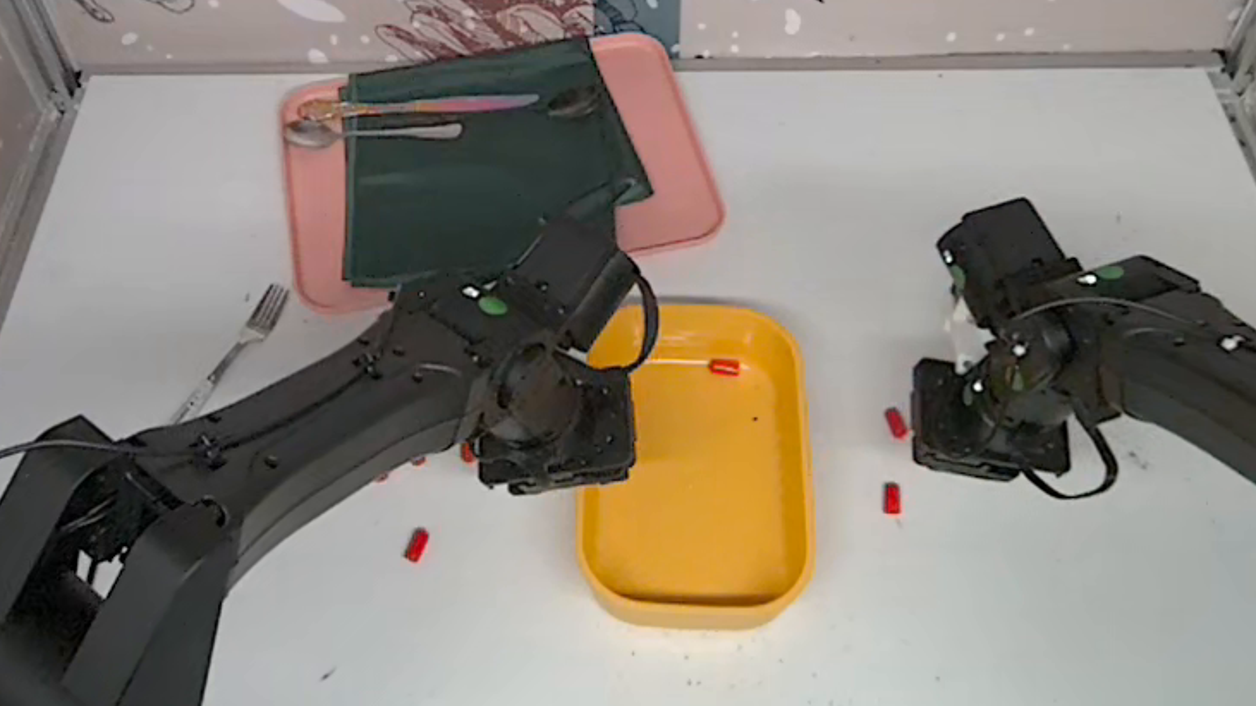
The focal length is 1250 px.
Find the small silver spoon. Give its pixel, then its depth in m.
(306, 131), 1.163 m
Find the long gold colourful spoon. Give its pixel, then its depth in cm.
(318, 103), 120.4 cm
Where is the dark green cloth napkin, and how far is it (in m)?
(408, 201), 1.122 m
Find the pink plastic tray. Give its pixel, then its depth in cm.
(681, 205), 111.1 cm
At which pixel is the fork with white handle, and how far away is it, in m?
(263, 318), 1.052 m
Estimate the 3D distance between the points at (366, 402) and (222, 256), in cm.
57.5
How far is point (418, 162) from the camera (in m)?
1.163
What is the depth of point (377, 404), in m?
0.566
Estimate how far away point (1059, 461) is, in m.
0.814
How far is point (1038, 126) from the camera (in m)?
1.197
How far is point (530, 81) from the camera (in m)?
1.227
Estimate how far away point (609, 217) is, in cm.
110.2
